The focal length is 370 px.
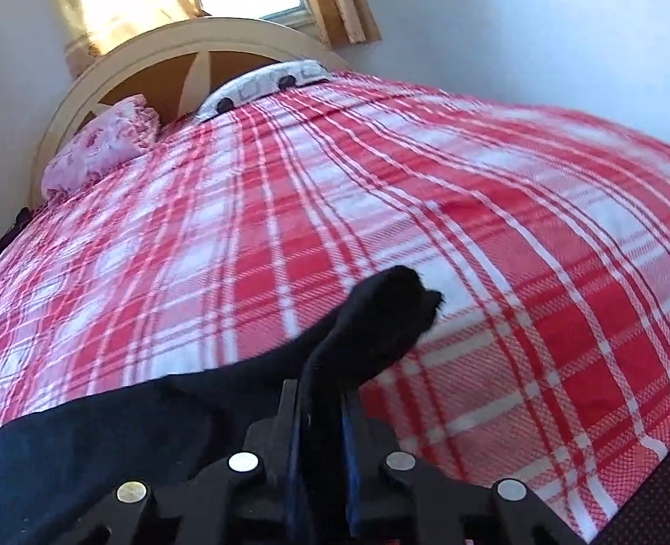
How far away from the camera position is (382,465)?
7.3 centimetres

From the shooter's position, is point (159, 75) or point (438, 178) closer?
point (438, 178)

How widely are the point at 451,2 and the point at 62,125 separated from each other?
2.19m

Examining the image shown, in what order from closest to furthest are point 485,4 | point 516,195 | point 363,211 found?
point 516,195 → point 363,211 → point 485,4

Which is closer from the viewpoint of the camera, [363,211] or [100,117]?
[363,211]

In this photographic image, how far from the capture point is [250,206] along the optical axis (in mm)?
463

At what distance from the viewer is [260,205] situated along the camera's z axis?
458 mm

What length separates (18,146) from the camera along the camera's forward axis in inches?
54.62

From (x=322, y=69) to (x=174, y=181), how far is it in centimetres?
96.4

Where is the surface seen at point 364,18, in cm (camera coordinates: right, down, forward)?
(17.1, -131.7, 155.0)

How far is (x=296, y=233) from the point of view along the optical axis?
32.2cm

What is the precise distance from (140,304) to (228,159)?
0.50m

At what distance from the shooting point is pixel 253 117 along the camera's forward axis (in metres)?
1.08

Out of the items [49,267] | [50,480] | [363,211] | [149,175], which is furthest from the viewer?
[149,175]

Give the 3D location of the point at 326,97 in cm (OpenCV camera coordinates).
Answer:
(-2.1, -53.7, 102.8)

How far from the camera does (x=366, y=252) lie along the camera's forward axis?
0.26 meters

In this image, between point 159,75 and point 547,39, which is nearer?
point 547,39

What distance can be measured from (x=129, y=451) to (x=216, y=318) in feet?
0.36

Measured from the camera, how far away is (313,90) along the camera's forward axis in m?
1.23

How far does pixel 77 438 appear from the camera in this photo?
18.3 centimetres

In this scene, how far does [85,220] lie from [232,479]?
37.31 inches

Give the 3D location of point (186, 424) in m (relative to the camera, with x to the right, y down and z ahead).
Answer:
(-0.083, 0.085, 0.180)

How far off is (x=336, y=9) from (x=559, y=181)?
5.890 ft
